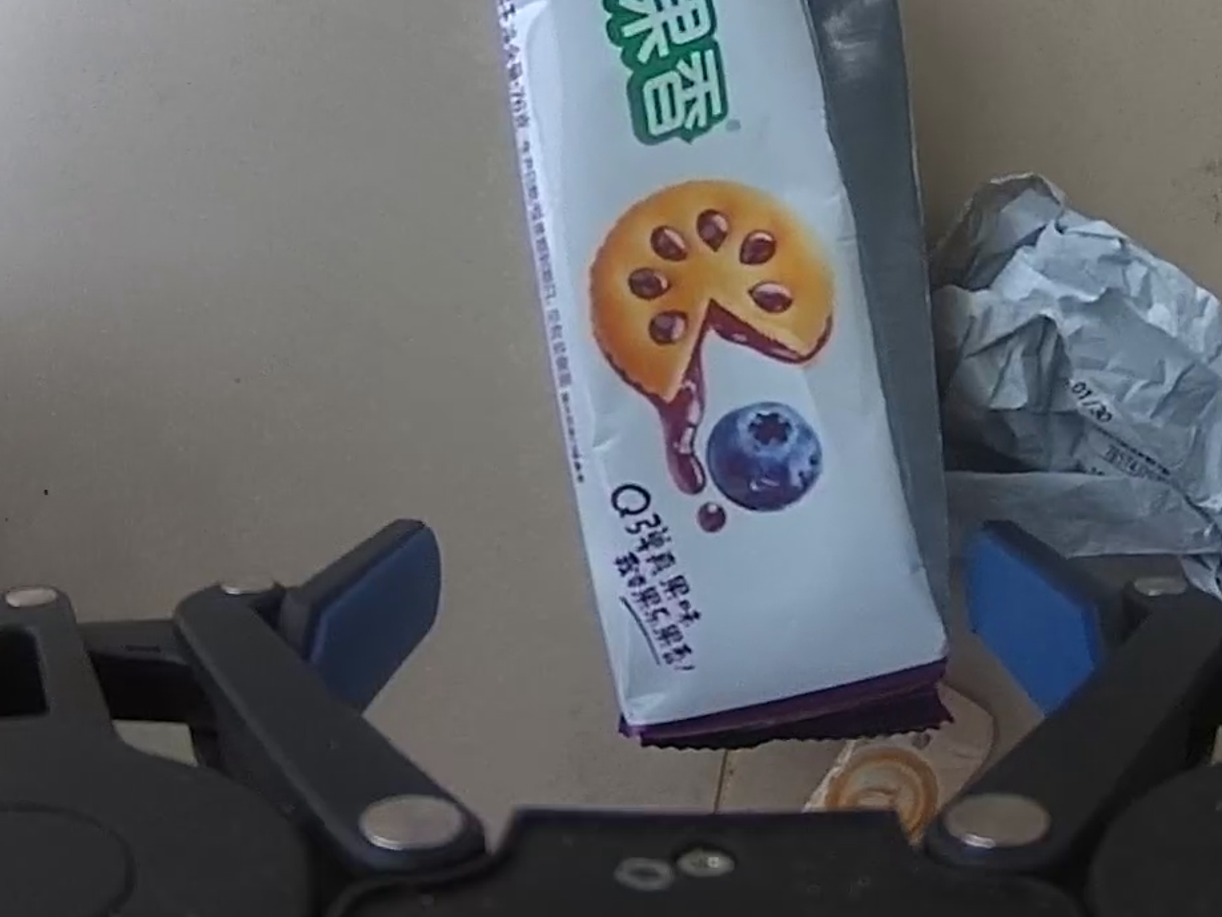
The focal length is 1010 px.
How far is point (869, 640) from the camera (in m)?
0.149
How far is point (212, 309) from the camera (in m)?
0.192
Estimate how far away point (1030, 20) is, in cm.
20.0
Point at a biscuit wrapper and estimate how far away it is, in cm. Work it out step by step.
Location: (747, 537)
Edges: (538, 281), (853, 213)
Apparent size = √((853 − 538)² + (281 − 213)²) = 322 px
Real size ≈ 4.9 cm
Depth = focal length × real size ÷ apparent size = 1010 × 4.9 ÷ 322 = 15.4 cm
